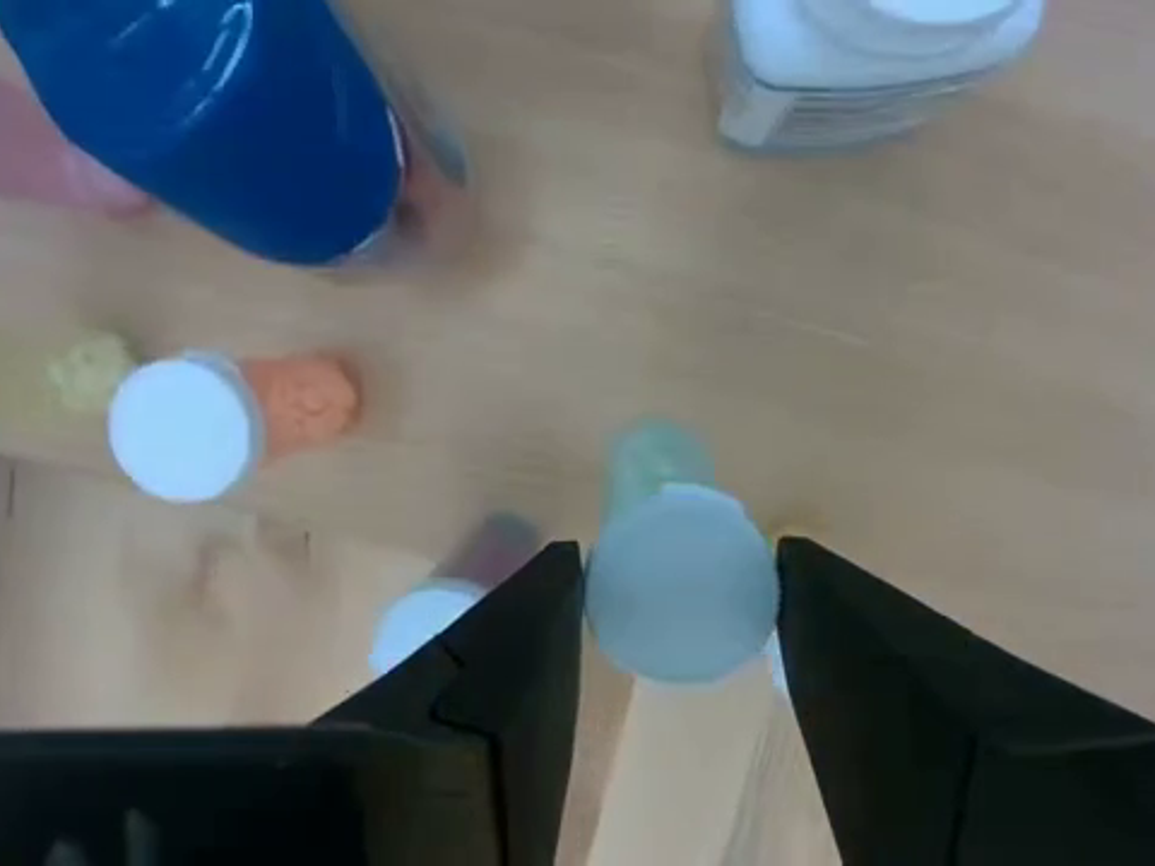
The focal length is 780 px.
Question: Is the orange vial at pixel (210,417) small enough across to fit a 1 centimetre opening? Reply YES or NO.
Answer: NO

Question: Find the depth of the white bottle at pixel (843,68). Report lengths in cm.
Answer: 12.3 centimetres

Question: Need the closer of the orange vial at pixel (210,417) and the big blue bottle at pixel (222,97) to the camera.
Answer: the big blue bottle

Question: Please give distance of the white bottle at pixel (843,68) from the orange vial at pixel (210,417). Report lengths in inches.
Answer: 4.8 inches

